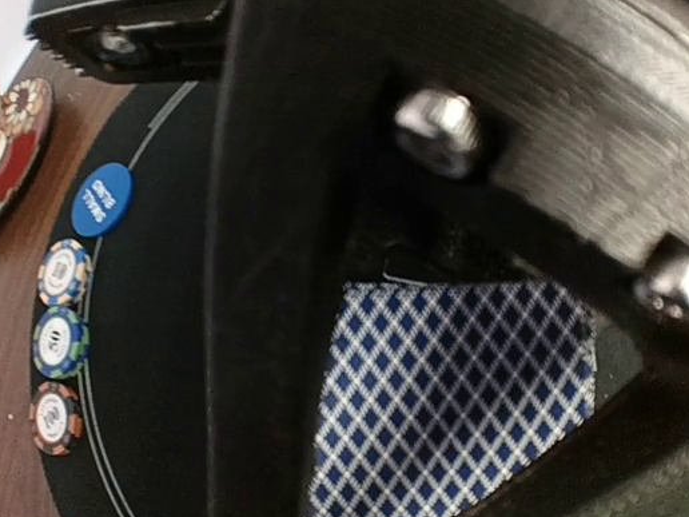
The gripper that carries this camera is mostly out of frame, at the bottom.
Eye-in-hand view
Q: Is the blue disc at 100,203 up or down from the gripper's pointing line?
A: up
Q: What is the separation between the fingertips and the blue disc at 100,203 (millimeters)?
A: 237 mm
